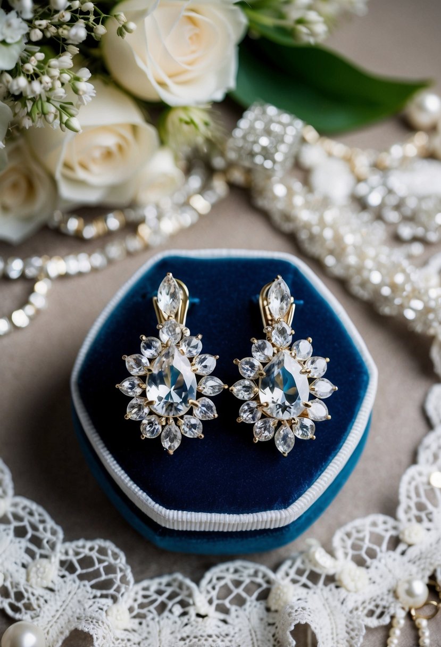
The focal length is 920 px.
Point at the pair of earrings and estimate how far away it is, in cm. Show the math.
Location: (256, 387)
Opposite edges: (128, 370), (335, 387)
Apparent size = sqrt((335 - 128)^2 + (387 - 370)^2) = 208 px
Real size ≈ 3.9 cm
Distance = focal length * real size / apparent size = 920 * 3.9 / 208 = 17.2 cm
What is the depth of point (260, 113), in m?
0.217
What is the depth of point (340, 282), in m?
0.221
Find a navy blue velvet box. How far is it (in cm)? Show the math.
Location: (226, 457)
Opposite edges: (208, 553), (236, 252)
Apparent size = sqrt((236 - 208)^2 + (553 - 252)^2) = 302 px
Real size ≈ 6.0 cm
Distance = focal length * real size / apparent size = 920 * 6.0 / 302 = 18.3 cm
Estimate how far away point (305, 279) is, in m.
0.195
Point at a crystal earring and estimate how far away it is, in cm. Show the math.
Location: (171, 374)
Opposite edges: (169, 453), (171, 274)
Apparent size = sqrt((171 - 169)^2 + (453 - 274)^2) = 179 px
Real size ≈ 3.3 cm
Distance = focal length * real size / apparent size = 920 * 3.3 / 179 = 17.0 cm
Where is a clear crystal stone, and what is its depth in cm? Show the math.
Location: (171, 383)
Opposite edges: (170, 416), (172, 343)
Apparent size = sqrt((172 - 170)^2 + (416 - 343)^2) = 73 px
Real size ≈ 1.3 cm
Distance = focal length * real size / apparent size = 920 * 1.3 / 73 = 16.4 cm
